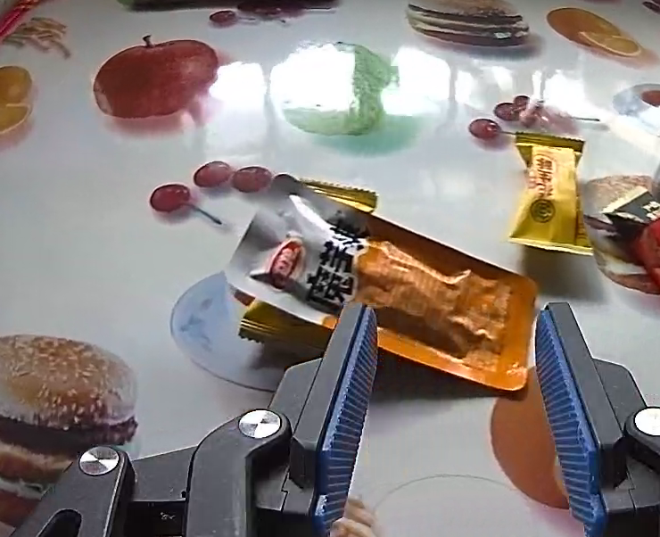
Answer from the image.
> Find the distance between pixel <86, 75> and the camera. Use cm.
31.8cm.
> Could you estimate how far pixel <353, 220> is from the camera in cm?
22.2cm.
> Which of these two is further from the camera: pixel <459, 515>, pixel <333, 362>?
Pixel <459, 515>.
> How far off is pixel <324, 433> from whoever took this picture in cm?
8.5cm.
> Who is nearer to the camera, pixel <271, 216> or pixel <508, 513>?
Pixel <508, 513>.
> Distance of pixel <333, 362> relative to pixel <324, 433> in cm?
2.0cm.
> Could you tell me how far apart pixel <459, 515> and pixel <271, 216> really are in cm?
13.2cm.
